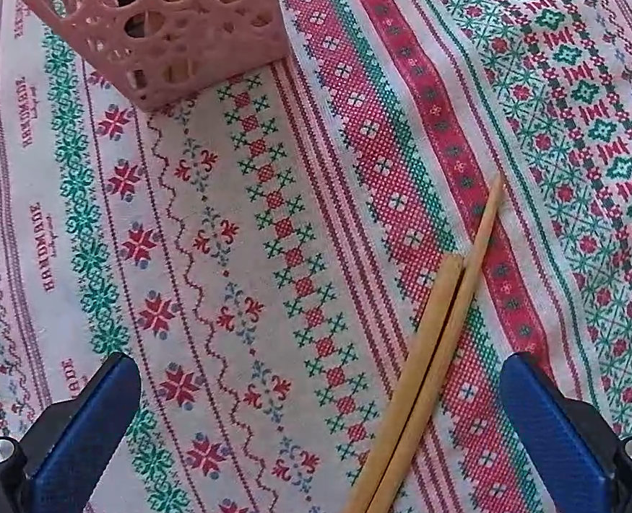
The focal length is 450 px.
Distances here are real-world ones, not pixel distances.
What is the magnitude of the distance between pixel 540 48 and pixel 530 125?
0.04 metres

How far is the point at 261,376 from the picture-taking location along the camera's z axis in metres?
0.16

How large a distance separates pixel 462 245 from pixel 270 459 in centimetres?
10.5

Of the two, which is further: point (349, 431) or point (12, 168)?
point (12, 168)

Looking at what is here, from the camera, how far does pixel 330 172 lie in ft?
0.53

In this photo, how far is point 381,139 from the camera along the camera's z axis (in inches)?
6.39

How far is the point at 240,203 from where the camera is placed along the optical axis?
0.541 feet

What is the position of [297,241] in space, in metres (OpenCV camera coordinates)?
(-0.007, -0.005, 0.161)

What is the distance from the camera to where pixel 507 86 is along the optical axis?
15.9 cm

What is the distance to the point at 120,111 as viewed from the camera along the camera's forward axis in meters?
0.18

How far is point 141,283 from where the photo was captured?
6.49 inches

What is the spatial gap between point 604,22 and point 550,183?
95 mm

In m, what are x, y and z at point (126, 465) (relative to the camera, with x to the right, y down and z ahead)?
(-0.077, 0.086, 0.156)

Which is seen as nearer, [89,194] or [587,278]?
[587,278]

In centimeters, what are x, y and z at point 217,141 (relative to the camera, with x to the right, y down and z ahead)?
(-3.9, -4.5, 16.9)

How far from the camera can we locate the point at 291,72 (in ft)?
0.56

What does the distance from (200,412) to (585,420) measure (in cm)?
13.0

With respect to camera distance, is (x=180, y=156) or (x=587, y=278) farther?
(x=180, y=156)

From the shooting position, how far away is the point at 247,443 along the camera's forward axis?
15.4 centimetres

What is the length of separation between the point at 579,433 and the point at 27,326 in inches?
8.02

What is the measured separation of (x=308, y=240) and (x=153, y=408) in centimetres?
8.9
